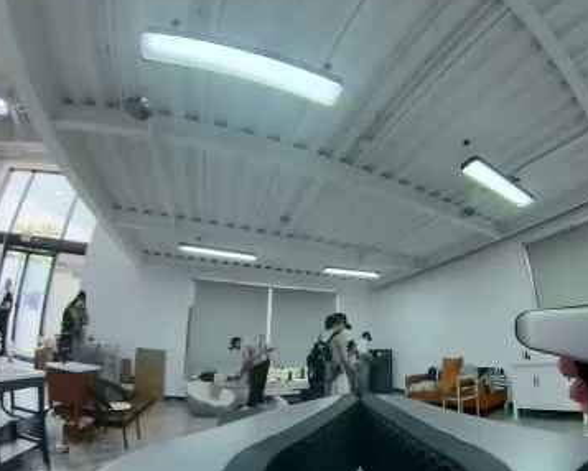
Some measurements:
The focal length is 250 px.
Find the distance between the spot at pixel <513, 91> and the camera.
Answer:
About 51.9 inches.
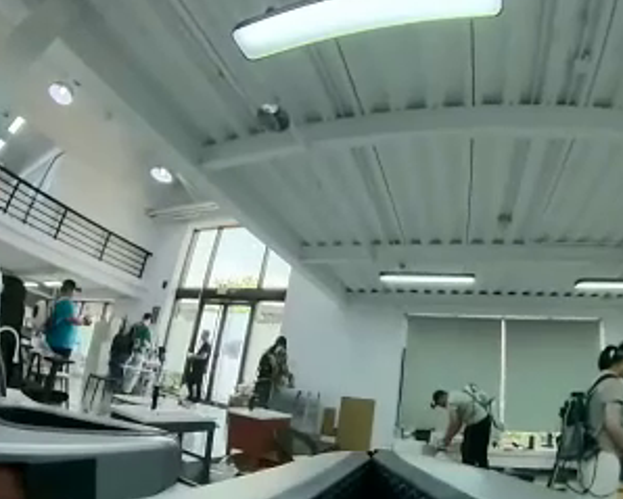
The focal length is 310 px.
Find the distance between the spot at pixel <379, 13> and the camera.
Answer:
About 47.0 inches.
